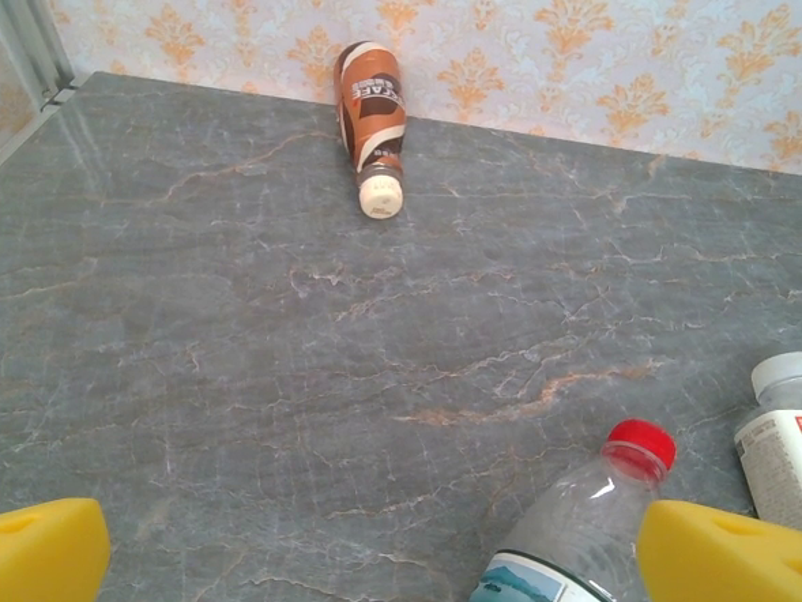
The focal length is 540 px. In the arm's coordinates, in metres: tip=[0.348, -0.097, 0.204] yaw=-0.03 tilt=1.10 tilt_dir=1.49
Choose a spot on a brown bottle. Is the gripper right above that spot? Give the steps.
Brown bottle: pixel (372, 102)
Where the gripper would land: below the image
Gap right in the image ≈ 0.013 m
Gap up in the image ≈ 0.368 m
Image right, in the arm's axes = (cos(yaw), sin(yaw)) = (cos(-0.03), sin(-0.03)) = (1.000, -0.030)
Image up, in the arm's axes = (-sin(yaw), cos(yaw)) = (0.030, 1.000)
Move = gap right × image right + gap up × image up = 0.013 × (1.000, -0.030) + 0.368 × (0.030, 1.000) = (0.024, 0.368) m
New position = tip + move = (0.348, -0.097) + (0.024, 0.368) = (0.372, 0.271) m
Distance to move = √(0.024² + 0.368²) = 0.369 m
Lined up (within 0.02 m)? 0.369 ≥ 0.02, so no
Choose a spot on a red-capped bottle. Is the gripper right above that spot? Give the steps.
Red-capped bottle: pixel (576, 538)
Where the gripper would land: below the image
Gap right in the image ≈ 0.099 m
Gap up in the image ≈ 0.038 m
Image right, in the arm's axes = (cos(yaw), sin(yaw)) = (cos(-0.03), sin(-0.03)) = (1.000, -0.030)
Image up, in the arm's axes = (-sin(yaw), cos(yaw)) = (0.030, 1.000)
Move = gap right × image right + gap up × image up = 0.099 × (1.000, -0.030) + 0.038 × (0.030, 1.000) = (0.100, 0.035) m
New position = tip + move = (0.348, -0.097) + (0.100, 0.035) = (0.448, -0.062) m
Distance to move = √(0.100² + 0.035²) = 0.106 m
Lined up (within 0.02 m)? 0.106 ≥ 0.02, so no
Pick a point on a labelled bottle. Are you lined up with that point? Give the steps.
Labelled bottle: pixel (780, 450)
Where the gripper would land: below the image
Gap right in the image ≈ 0.222 m
Gap up in the image ≈ 0.087 m
Image right, in the arm's axes = (cos(yaw), sin(yaw)) = (cos(-0.03), sin(-0.03)) = (1.000, -0.030)
Image up, in the arm's axes = (-sin(yaw), cos(yaw)) = (0.030, 1.000)
Move = gap right × image right + gap up × image up = 0.222 × (1.000, -0.030) + 0.087 × (0.030, 1.000) = (0.225, 0.080) m
New position = tip + move = (0.348, -0.097) + (0.225, 0.080) = (0.573, -0.017) m
Distance to move = √(0.225² + 0.080²) = 0.239 m
Lined up (within 0.02 m)? 0.239 ≥ 0.02, so no
